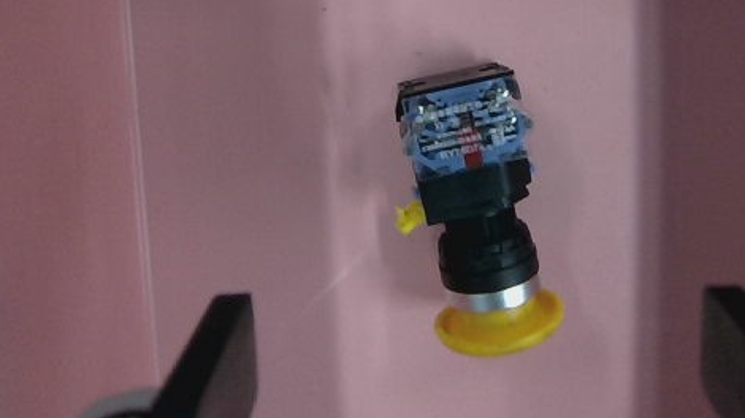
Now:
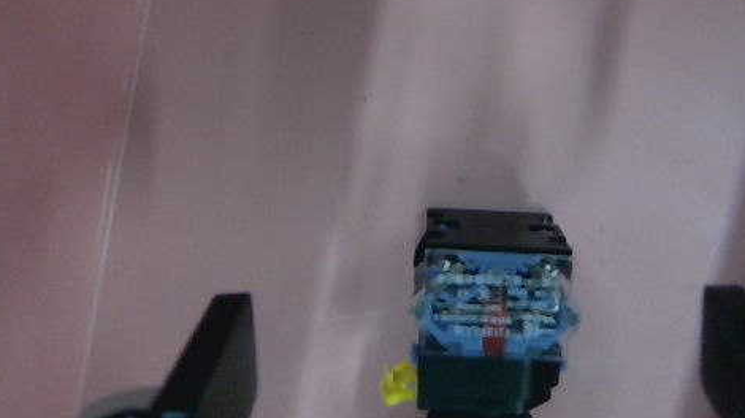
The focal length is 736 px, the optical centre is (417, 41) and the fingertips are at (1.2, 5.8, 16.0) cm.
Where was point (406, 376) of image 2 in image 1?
[414, 210]
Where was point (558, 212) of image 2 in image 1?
[501, 59]
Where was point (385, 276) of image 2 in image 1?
[378, 146]
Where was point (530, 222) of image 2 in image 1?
[479, 68]
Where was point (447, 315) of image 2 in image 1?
[432, 146]
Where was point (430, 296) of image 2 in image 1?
[415, 135]
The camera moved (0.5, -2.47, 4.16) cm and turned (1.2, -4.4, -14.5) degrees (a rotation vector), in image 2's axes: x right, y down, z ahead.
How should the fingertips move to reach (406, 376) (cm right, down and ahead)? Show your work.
In image 1: (414, 210)
Lens distortion: small
Without the rotation = (414, 210) rotated by (-1.2, 4.4, 14.5) degrees = (426, 227)
Parallax in y = 227 - 376 = -149 px
Pixels from centre = 227 - 41 = 186 px
Depth = (focal length · move down - pixels from centre · move ahead) / parallax = (736 · (-2.47) - 186 · 4.16) / (-149) = (-1817.92 - 773.76) / (-149) = -2591.68 / (-149) = 17.4 cm
Right of the camera = (x - centre x) · depth / focal length = (406 - 417) · 17.4 / 736 = -0.3 cm
Down from the camera = (y - centre y) · depth / focal length = (376 - 41) · 17.4 / 736 = 7.9 cm
From the fingertips = (right, down, depth) - fingertips = (-0.3, 7.9, 17.4) - (1.2, 5.8, 16.0) = (-1.5, 2.1, 1.4) cm
Would the fingertips close on that exact spot? no
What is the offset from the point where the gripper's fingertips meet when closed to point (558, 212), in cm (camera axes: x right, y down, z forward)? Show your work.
In image 1: (501, 59)
Lens distortion: small
Without the rotation = (501, 59) rotated by (-1.2, 4.4, 14.5) degrees = (549, 102)
Parallax in y = 102 - 212 = -110 px
Pixels from centre = 102 - 41 = 61 px
Depth = (focal length · move down - pixels from centre · move ahead) / parallax = (736 · (-2.47) - 61 · 4.16) / (-110) = (-1817.92 - 253.76) / (-110) = -2071.68 / (-110) = 18.8 cm
Right of the camera = (x - centre x) · depth / focal length = (558 - 417) · 18.8 / 736 = 3.6 cm
Down from the camera = (y - centre y) · depth / focal length = (212 - 41) · 18.8 / 736 = 4.4 cm
From the fingertips = (right, down, depth) - fingertips = (3.6, 4.4, 18.8) - (1.2, 5.8, 16.0) = (2.4, -1.4, 2.8) cm
Would the fingertips close on that exact spot? no
